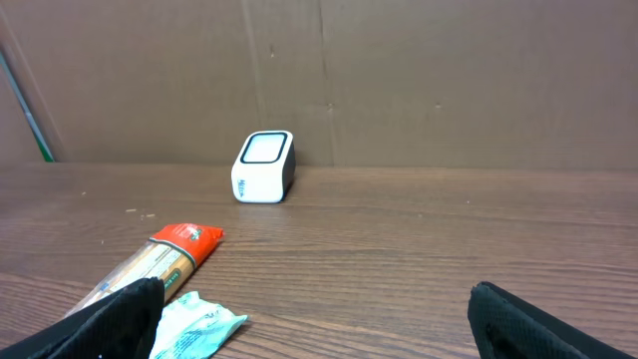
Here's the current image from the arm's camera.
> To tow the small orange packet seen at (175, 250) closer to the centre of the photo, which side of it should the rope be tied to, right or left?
Right.
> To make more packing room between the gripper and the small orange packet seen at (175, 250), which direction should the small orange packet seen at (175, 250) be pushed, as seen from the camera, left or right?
Left.
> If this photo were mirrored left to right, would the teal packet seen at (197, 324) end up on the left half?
No.
